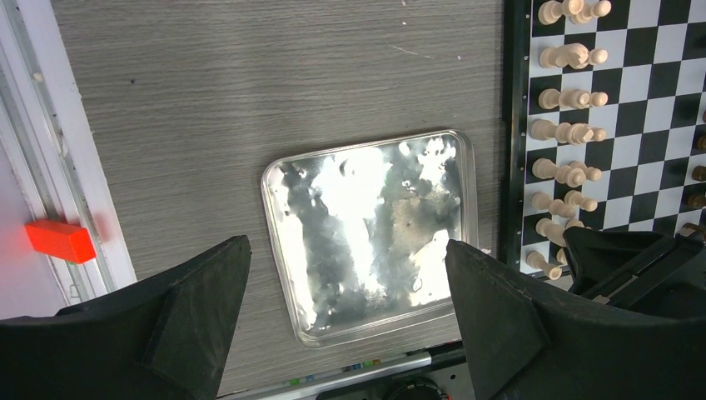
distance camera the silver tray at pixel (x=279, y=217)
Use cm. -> 30.6 centimetres
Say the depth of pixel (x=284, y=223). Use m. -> 0.308 metres
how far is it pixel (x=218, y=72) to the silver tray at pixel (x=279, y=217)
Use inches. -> 4.8 inches
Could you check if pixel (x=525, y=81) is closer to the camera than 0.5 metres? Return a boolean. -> True
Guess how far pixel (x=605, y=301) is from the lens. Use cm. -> 20.9 centimetres
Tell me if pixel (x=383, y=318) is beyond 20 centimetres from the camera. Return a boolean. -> True
